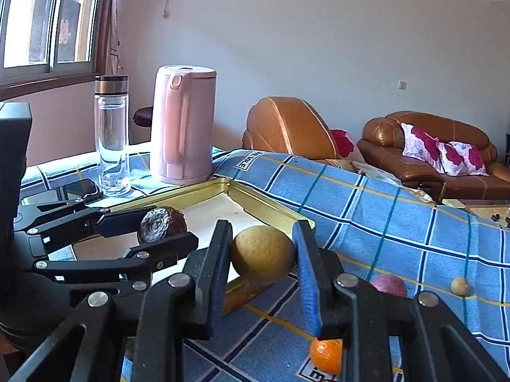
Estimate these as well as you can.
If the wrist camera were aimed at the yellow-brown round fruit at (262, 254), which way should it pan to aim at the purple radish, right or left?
right
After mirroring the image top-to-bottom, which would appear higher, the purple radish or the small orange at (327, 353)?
the small orange
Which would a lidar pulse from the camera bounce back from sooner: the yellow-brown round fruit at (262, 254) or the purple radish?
the yellow-brown round fruit
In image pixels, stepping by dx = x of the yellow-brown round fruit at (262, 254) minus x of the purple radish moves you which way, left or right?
left
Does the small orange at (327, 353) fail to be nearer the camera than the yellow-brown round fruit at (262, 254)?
yes
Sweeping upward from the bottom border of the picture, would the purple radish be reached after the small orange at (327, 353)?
yes
